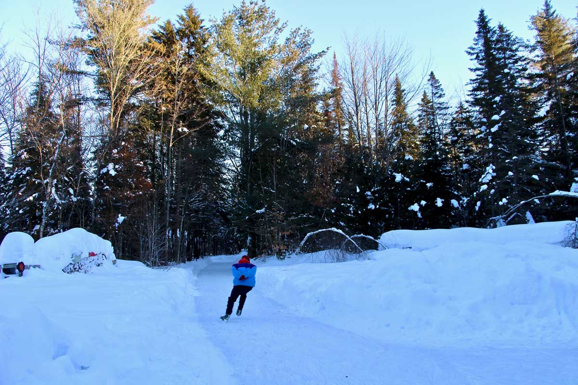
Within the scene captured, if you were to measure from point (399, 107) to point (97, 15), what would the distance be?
74.8 ft

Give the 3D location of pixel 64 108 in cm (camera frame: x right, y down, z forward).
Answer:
(-1297, -488, 2042)

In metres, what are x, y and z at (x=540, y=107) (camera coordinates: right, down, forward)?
(18.78, -6.35, 26.44)

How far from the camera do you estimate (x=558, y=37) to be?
26906mm

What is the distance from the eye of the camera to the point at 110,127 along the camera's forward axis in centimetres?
2233

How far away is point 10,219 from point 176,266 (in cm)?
947

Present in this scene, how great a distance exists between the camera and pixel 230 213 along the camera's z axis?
2842 centimetres

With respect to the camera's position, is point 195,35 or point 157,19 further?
point 195,35

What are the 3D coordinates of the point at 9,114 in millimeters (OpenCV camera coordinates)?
(-12760, -3572, 16141)

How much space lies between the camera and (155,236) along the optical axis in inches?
805

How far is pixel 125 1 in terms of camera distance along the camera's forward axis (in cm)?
2320

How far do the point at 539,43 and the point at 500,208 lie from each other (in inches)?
596

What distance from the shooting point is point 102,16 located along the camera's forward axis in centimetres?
2245

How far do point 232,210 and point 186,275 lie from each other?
1161 cm

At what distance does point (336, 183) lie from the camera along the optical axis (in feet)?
85.1

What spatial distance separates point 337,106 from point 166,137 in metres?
15.6

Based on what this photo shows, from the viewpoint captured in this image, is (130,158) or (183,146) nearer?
(130,158)

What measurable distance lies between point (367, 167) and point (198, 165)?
13.2 m

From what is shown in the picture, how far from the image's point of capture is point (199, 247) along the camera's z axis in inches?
2124

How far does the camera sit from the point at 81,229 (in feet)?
39.3

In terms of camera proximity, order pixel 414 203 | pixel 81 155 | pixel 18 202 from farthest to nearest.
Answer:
pixel 414 203 → pixel 81 155 → pixel 18 202

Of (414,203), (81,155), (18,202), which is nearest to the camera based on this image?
(18,202)
